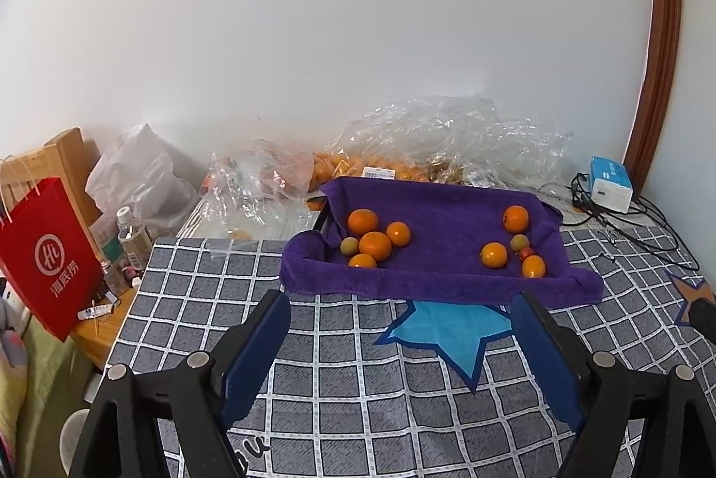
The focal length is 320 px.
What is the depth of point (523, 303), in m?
0.103
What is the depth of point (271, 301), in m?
0.098
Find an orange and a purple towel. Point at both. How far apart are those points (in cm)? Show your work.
Orange: at (375, 244), depth ~ 38.2 cm
Purple towel: at (450, 221), depth ~ 47.6 cm
Difference across the image ~ 10.8 cm
Depth difference = 47.6 - 38.2 = 9.4 cm
Distance = sqrt(difference across the image**2 + depth difference**2) = sqrt(10.8**2 + 9.4**2) = 14.3 cm
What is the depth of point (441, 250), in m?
0.418
